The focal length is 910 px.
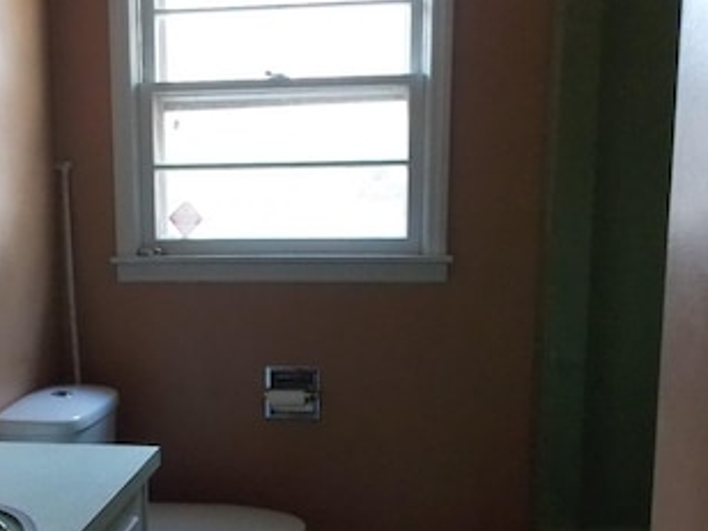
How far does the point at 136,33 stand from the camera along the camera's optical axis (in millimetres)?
2638

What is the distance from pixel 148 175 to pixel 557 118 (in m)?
1.14

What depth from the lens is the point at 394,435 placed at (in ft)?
8.73

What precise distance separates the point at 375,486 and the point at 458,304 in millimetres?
585

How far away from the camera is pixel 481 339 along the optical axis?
2.64 meters

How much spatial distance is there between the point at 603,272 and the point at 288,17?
3.69 feet

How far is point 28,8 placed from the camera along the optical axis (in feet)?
8.00

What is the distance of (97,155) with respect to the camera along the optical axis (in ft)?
8.62

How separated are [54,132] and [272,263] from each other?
2.46 ft

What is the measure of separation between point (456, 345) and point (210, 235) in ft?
2.57

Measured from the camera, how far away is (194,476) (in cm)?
267

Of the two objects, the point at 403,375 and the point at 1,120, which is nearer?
the point at 1,120

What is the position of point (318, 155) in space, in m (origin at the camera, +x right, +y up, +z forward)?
(-0.11, 0.31, 2.68)

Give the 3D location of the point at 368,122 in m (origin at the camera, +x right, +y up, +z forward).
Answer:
(0.03, 0.40, 2.67)

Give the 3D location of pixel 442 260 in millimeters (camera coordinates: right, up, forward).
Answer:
(239, 8, 2602)

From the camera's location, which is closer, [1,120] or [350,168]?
[1,120]

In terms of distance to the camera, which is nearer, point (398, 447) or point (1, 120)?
point (1, 120)

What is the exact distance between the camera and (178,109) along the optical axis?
269 cm

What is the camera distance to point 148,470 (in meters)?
1.63

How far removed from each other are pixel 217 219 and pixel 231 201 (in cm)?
7

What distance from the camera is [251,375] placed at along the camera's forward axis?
8.71 feet
